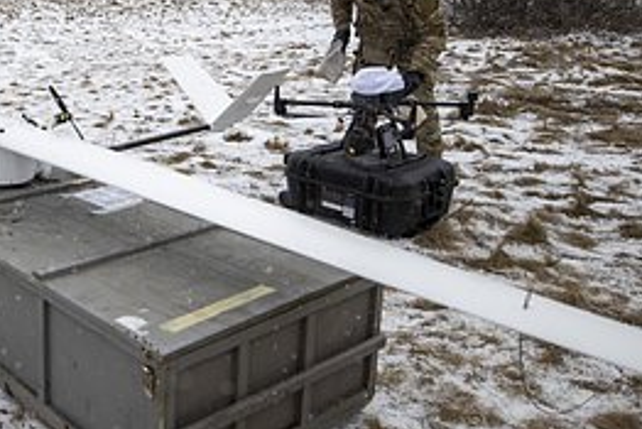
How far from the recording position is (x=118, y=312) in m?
2.12

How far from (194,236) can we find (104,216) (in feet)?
1.45

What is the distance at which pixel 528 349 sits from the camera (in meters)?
3.45

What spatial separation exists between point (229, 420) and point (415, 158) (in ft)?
7.55

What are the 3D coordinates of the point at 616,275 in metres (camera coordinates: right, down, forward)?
(1.49, 0.31, 4.22)

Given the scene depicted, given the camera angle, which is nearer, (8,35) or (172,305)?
(172,305)

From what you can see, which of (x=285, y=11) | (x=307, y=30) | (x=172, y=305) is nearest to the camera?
(x=172, y=305)

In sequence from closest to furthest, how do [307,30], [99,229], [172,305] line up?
[172,305] < [99,229] < [307,30]

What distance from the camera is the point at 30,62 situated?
9.57m

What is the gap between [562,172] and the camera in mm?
5917

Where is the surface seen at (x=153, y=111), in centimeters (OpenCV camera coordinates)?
(-170, -104, 716)

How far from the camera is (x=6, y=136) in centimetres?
304

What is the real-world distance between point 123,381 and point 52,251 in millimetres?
678

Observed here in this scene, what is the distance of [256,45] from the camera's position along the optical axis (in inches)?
465

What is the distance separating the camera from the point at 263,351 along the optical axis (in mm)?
2328

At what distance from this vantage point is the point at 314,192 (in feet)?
13.5

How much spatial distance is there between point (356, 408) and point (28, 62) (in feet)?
27.7

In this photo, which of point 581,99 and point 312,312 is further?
point 581,99

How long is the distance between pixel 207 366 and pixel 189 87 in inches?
96.9

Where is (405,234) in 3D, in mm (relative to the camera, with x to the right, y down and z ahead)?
(416, 100, 4023)

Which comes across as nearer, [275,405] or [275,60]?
[275,405]

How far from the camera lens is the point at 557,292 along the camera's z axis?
3.93m

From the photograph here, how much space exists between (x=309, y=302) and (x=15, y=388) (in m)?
1.14
